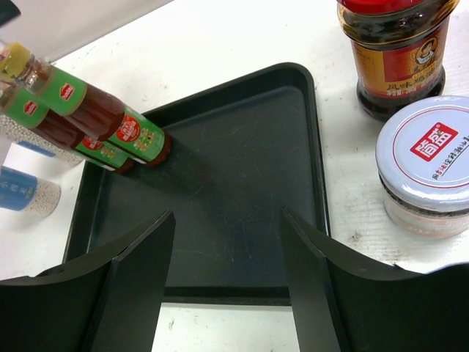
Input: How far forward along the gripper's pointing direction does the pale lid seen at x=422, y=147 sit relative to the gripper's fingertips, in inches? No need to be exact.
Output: about 1 inch
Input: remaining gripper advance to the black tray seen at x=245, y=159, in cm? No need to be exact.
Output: about 14 centimeters
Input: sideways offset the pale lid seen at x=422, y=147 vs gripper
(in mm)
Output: right 102 millimeters
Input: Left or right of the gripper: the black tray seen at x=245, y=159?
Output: right
